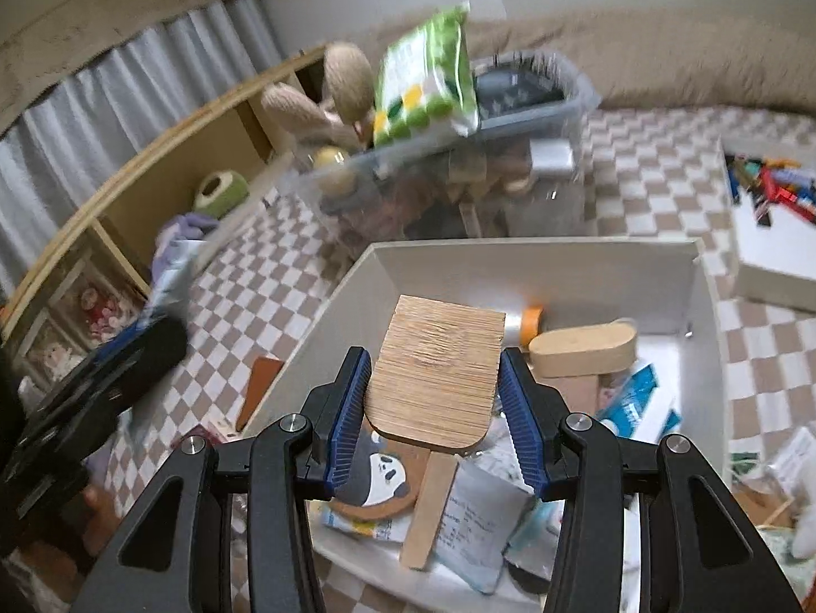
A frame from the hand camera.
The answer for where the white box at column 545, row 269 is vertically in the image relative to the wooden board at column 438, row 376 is up.
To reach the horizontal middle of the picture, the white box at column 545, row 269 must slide left.
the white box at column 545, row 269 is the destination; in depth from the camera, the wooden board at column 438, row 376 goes farther
